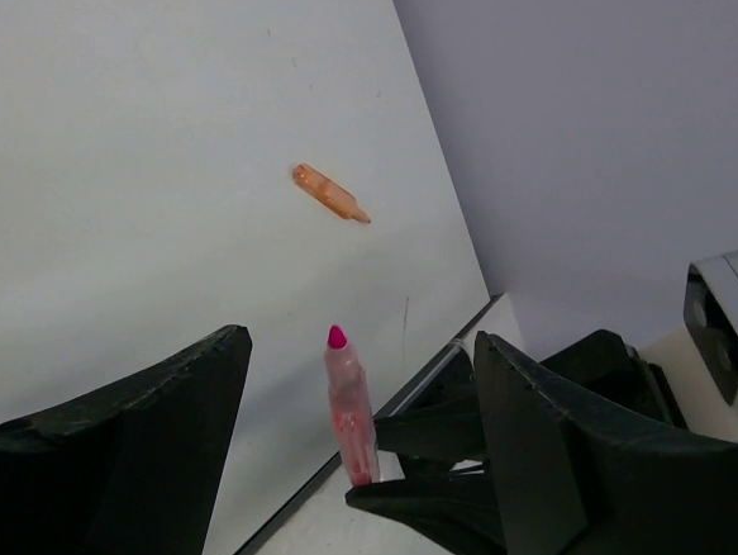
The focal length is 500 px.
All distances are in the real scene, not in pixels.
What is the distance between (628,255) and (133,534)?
0.735m

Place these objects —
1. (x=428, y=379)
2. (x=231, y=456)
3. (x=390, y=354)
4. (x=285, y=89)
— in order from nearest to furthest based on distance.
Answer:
(x=231, y=456), (x=285, y=89), (x=390, y=354), (x=428, y=379)

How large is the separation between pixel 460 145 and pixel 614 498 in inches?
29.92

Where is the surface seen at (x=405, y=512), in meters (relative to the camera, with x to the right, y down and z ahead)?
(0.016, 0.100, 0.209)

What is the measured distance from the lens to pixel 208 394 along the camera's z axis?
12.0 centimetres

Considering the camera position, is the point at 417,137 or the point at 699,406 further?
the point at 417,137

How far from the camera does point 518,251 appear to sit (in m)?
0.779

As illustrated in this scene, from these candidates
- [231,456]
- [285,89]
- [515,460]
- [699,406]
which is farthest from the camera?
[285,89]

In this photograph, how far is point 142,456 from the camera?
8.7 centimetres

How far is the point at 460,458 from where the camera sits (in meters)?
0.238

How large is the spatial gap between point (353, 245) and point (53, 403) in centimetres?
31.9

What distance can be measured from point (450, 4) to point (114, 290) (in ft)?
2.052

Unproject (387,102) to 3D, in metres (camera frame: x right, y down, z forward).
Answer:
(0.025, -0.230, 0.653)

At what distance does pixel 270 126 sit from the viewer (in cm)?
47.5

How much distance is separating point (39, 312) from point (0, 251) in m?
0.040

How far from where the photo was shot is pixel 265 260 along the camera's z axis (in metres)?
0.439

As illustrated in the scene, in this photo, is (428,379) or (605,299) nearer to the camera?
(428,379)

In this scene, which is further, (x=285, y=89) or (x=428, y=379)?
(x=428, y=379)

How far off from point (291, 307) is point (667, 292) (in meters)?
0.535

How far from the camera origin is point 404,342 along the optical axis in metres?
0.576

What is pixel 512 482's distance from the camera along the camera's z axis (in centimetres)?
10.7

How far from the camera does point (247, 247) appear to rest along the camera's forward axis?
1.399ft

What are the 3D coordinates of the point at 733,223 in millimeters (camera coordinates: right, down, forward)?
(458, -68, 610)
